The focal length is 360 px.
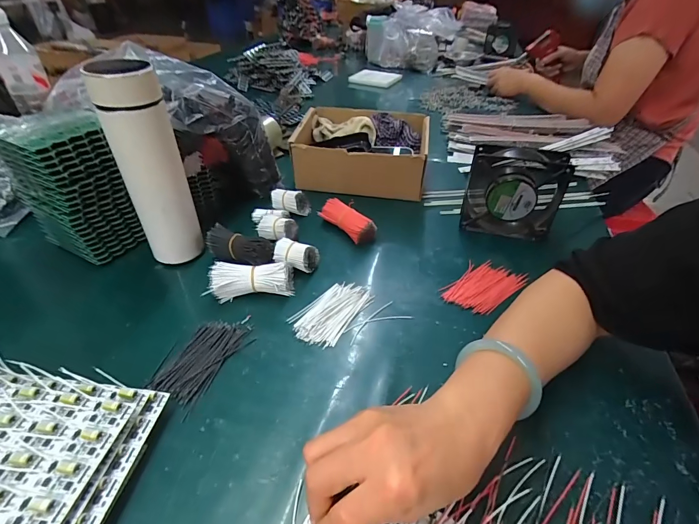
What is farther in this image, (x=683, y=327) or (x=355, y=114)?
(x=355, y=114)

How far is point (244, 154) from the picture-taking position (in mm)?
522

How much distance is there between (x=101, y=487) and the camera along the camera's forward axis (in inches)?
9.90

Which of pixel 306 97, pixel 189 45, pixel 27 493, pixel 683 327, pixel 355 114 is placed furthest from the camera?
pixel 189 45

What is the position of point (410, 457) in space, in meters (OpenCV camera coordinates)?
(0.036, 0.114, 0.211)

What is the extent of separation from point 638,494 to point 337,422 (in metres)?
0.235

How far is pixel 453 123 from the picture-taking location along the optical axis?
0.780 meters

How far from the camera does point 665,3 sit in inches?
30.07

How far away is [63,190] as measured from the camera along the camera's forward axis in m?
0.392

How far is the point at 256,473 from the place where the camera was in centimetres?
28.2

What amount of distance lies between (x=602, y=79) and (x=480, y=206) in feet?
1.893

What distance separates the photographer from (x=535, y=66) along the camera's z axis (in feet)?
3.474

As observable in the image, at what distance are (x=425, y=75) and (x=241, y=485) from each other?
1.301 m

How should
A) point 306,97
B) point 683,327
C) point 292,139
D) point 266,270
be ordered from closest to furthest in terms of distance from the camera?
point 683,327
point 266,270
point 292,139
point 306,97

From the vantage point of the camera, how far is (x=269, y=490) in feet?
0.896

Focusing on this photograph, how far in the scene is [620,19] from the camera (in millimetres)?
829

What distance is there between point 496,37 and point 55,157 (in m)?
1.576

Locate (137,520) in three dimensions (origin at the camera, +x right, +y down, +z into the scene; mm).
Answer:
(-150, 182, 256)

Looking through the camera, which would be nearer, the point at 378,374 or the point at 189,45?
the point at 378,374

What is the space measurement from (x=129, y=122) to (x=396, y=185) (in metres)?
0.363

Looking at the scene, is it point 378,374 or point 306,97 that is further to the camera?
point 306,97

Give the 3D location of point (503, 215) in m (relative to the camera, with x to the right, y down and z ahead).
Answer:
(0.214, -0.066, 0.504)

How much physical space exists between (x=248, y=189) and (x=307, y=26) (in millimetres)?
1148
